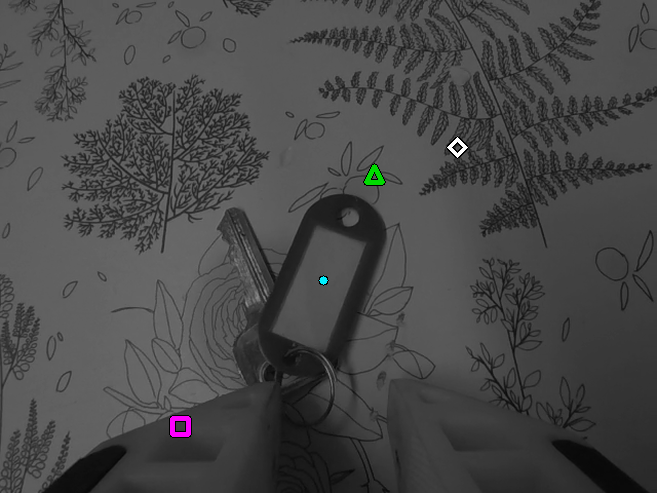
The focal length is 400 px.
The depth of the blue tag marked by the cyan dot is 10.3 centimeters.
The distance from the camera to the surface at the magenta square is 7.0 centimeters.
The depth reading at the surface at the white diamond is 11.4 centimeters.
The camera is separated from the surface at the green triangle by 11.4 centimeters.
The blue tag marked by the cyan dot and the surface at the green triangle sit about 3.4 centimeters from each other.
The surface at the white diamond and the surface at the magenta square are 9.7 centimeters apart.
